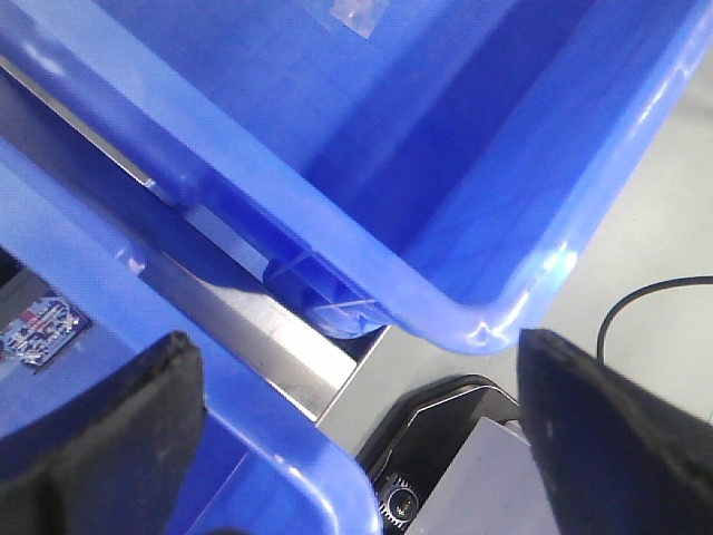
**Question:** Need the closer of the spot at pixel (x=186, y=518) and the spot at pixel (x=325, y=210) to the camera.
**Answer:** the spot at pixel (x=325, y=210)

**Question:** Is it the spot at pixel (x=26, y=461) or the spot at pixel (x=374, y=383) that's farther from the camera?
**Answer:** the spot at pixel (x=374, y=383)

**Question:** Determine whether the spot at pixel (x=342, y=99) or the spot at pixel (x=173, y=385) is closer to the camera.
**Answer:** the spot at pixel (x=173, y=385)

